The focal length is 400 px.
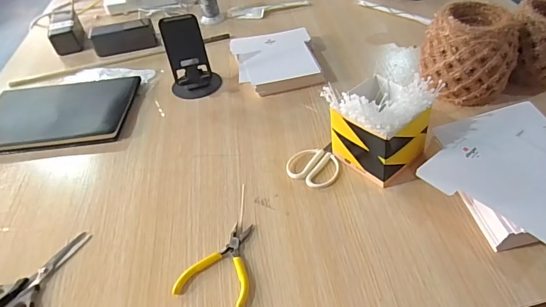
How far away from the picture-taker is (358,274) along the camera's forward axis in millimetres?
460

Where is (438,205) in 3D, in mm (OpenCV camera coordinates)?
(226, 70, 510)

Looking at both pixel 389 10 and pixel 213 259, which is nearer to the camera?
pixel 213 259

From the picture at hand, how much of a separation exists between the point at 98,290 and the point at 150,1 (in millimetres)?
846

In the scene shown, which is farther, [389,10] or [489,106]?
[389,10]

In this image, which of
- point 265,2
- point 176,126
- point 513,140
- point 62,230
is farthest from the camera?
point 265,2

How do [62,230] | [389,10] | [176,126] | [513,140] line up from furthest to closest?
[389,10] → [176,126] → [62,230] → [513,140]

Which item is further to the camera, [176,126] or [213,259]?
[176,126]

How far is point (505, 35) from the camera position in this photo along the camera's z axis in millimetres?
571

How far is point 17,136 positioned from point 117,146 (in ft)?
0.59

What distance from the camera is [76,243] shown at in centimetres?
56.2

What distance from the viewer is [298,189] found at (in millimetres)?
570

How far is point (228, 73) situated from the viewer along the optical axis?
828 millimetres

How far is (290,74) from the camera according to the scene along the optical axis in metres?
0.74

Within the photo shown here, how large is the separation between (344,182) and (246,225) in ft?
0.50

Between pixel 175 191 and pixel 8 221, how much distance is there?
23.2 cm

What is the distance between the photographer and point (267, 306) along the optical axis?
0.45 m

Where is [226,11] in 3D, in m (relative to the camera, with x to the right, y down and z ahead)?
(-0.112, -0.360, 1.030)

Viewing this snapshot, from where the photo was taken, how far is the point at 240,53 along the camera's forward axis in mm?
817

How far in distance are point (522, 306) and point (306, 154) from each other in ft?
1.15

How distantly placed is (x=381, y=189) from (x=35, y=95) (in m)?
0.70

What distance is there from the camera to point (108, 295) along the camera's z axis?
0.50 meters

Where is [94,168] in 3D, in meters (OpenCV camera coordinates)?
(-0.274, 0.024, 0.668)
